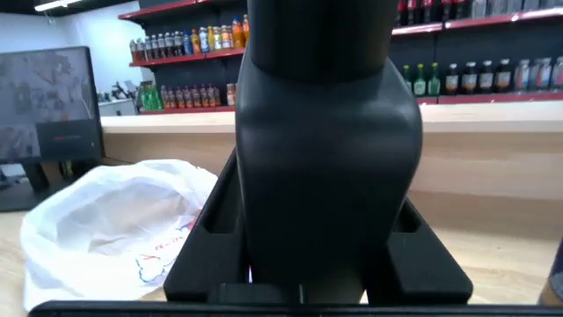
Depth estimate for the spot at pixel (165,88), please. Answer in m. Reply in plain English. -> The depth is 2.53 meters.
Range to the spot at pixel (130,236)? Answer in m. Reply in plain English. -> I'd estimate 0.57 meters.
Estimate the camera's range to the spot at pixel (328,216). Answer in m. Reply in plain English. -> 0.06 meters from the camera.
